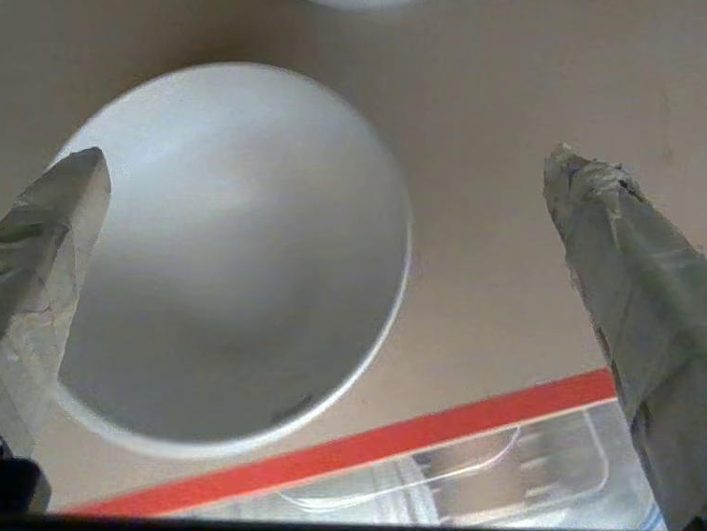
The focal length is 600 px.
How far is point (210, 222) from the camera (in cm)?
21.9
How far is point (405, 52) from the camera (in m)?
0.26
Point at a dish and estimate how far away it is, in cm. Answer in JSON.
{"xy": [235, 257], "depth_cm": 22.1}
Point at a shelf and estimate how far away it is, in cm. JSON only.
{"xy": [570, 108], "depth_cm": 23.1}
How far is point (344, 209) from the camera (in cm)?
19.5
